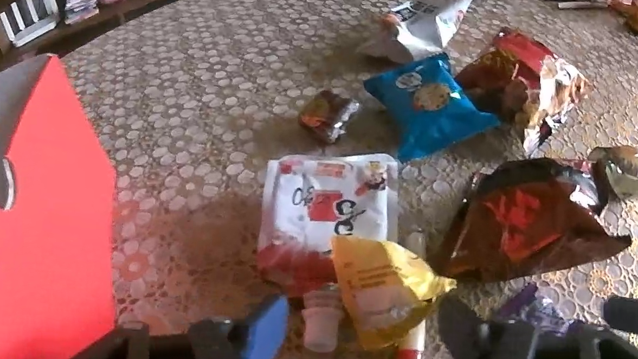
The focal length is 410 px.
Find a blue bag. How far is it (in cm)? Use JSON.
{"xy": [430, 104], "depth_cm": 25.5}
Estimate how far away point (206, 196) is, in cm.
24.7
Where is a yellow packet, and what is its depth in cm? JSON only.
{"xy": [380, 289], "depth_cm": 16.1}
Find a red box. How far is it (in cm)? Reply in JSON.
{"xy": [45, 229], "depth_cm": 14.0}
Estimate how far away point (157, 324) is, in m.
0.19
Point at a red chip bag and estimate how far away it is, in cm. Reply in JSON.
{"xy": [528, 82], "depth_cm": 25.9}
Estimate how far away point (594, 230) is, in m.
0.17
